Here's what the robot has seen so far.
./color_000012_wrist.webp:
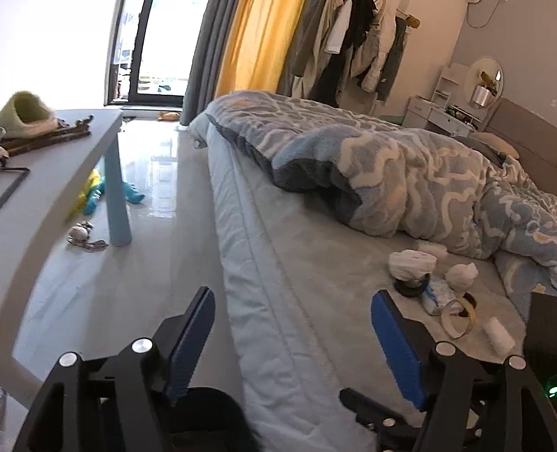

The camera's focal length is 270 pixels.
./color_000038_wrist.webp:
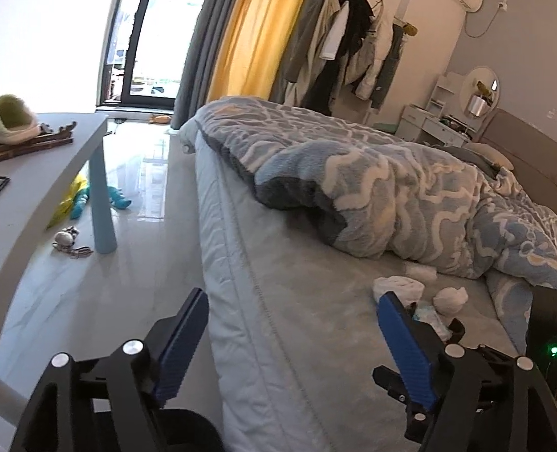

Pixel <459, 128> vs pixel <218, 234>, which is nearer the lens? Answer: pixel <218, 234>
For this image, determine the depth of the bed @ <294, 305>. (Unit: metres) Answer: 0.311m
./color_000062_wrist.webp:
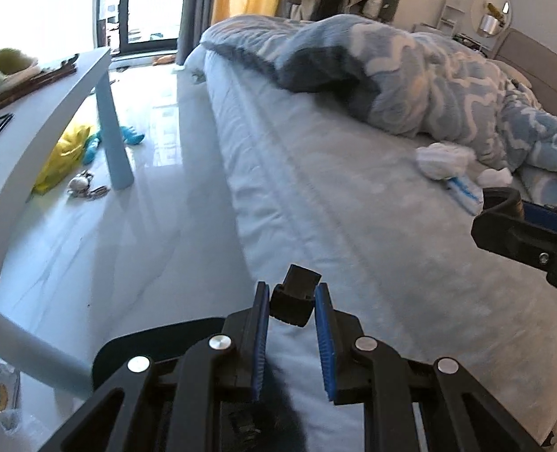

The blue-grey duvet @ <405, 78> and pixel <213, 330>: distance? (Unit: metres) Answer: 0.394m
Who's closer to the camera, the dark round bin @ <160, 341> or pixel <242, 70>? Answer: the dark round bin @ <160, 341>
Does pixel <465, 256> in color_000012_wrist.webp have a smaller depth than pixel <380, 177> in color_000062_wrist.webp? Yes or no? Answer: no
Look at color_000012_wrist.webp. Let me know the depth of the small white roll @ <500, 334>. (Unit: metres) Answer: 0.269m
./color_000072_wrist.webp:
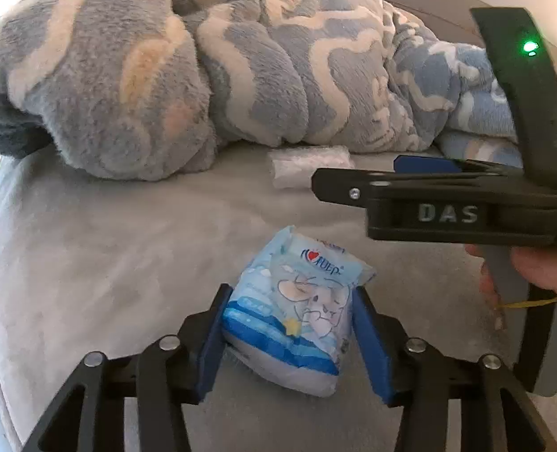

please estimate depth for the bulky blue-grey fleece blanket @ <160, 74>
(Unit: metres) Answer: 0.119m
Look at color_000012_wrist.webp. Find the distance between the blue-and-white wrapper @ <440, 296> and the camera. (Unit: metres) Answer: 0.325m
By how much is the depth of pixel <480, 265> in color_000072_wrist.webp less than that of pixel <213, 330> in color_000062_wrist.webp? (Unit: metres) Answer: 0.127m
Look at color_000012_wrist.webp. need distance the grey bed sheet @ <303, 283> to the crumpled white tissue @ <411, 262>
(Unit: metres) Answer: 0.147m
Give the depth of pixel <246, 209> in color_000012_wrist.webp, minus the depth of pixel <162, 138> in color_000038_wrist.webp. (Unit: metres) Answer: -1.100m
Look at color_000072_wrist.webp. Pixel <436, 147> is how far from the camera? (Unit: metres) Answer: 0.351m
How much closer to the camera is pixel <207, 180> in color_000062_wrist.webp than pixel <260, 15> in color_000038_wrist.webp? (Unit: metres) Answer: 0.520m
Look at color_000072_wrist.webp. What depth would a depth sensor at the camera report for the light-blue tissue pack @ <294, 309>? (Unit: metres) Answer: 0.104m
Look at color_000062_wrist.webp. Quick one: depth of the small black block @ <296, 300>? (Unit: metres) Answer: 0.119m
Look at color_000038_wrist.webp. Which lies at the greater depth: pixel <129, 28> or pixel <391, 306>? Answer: pixel <129, 28>
